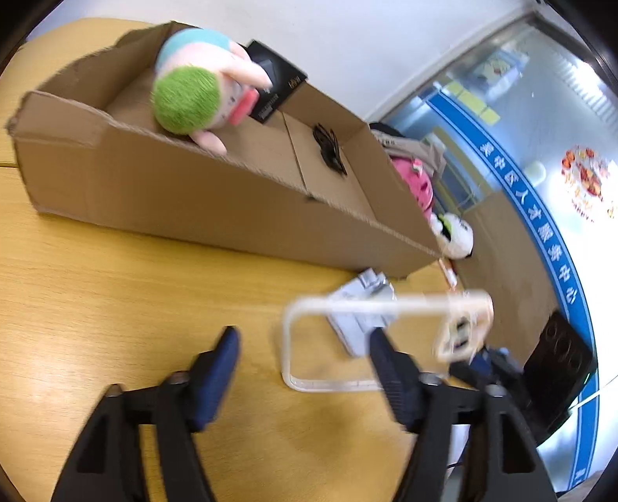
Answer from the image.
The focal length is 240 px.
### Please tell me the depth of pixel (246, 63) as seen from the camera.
138 millimetres

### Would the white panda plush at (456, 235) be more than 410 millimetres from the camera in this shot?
yep

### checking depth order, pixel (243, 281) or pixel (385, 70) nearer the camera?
pixel (243, 281)

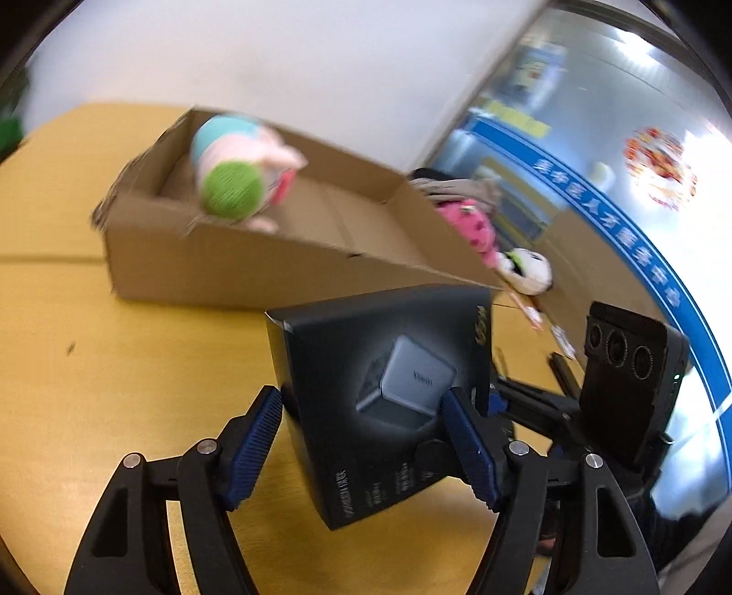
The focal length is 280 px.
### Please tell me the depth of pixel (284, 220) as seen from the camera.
343 millimetres

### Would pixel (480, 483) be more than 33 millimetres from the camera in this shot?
yep

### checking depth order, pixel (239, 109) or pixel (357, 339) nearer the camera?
pixel (357, 339)

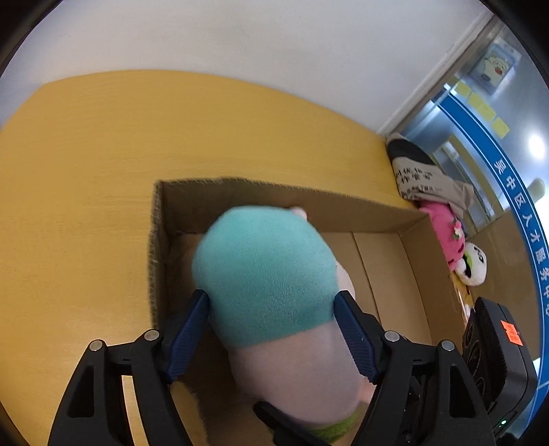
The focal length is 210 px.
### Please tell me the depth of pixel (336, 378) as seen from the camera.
107 millimetres

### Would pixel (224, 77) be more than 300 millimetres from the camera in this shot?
yep

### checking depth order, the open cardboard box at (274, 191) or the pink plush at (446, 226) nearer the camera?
the open cardboard box

